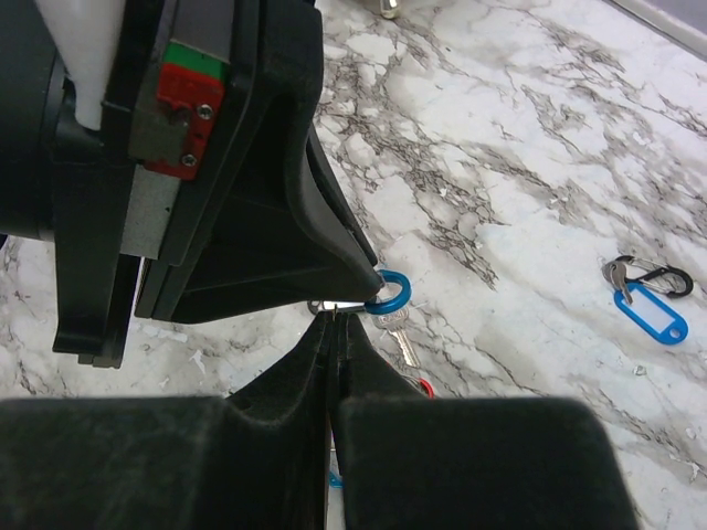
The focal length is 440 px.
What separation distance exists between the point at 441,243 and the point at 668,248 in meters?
0.166

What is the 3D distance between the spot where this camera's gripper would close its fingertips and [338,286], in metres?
0.016

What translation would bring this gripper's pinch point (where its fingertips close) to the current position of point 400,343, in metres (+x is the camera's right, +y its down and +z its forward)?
(0.037, 0.033, 0.141)

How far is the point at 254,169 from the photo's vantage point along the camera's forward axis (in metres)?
0.094

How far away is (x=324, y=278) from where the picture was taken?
0.509 feet

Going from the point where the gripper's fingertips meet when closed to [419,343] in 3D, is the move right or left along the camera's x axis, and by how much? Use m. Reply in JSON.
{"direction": "right", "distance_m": 0.049}

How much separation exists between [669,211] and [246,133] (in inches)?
14.47

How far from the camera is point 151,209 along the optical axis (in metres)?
0.077

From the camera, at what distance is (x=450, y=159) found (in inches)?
14.47

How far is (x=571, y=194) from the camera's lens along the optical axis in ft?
1.126

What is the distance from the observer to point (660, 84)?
0.401 metres

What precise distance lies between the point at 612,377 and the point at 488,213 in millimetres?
142

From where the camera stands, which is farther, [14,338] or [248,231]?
[14,338]

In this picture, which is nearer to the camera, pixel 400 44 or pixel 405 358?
pixel 405 358

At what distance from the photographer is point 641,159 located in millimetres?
357

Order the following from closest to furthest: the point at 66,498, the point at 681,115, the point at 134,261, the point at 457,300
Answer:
the point at 66,498 → the point at 134,261 → the point at 457,300 → the point at 681,115

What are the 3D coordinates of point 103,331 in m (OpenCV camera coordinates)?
(-0.063, 0.016, 0.107)

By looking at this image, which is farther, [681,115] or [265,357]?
[681,115]

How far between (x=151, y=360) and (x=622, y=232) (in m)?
0.352

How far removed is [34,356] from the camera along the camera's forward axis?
0.984 ft

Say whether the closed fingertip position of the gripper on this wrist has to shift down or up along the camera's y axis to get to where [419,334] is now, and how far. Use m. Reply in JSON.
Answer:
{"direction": "down", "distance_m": 0.027}

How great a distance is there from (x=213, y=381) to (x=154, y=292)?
0.185 m

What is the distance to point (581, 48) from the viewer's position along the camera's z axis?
43.2 cm

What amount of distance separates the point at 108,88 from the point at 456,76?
41.9 centimetres

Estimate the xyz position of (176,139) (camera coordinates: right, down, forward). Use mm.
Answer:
(-25, -18, 61)

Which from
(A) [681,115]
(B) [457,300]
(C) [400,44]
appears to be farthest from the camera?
(C) [400,44]

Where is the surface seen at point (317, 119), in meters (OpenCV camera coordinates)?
(-0.035, -0.136, 0.400)
